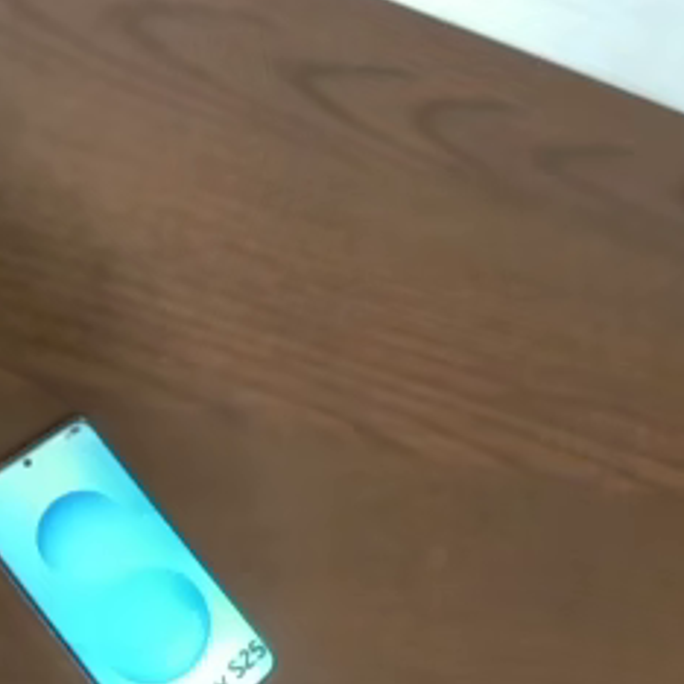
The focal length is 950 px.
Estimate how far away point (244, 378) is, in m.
0.493
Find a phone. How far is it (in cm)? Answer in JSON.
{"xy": [156, 632], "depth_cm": 40.7}
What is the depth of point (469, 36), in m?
0.708
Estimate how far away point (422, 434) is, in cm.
52.8
